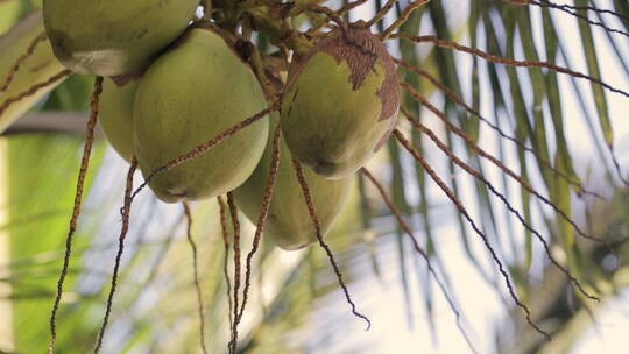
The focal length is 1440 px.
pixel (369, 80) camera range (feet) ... 5.8
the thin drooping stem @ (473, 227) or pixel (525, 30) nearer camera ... thin drooping stem @ (473, 227)
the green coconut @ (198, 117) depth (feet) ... 5.9
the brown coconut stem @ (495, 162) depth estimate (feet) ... 6.2
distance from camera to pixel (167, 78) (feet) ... 6.0
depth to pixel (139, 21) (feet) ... 5.9
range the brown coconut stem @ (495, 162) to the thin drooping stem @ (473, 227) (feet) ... 0.4
